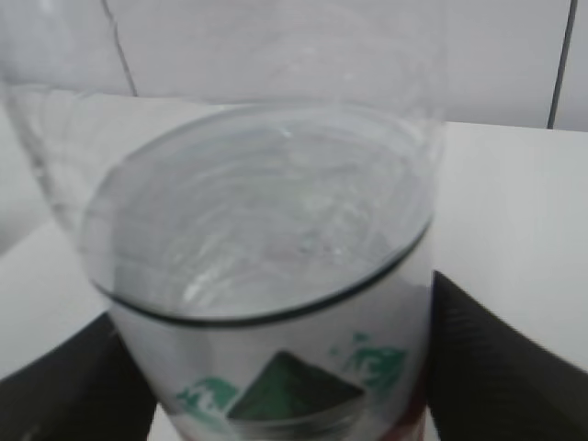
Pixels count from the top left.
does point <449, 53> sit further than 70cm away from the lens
no
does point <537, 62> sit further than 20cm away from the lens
yes
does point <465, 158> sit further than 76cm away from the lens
no
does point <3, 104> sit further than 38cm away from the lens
yes
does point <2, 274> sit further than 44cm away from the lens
no
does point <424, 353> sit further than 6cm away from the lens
yes
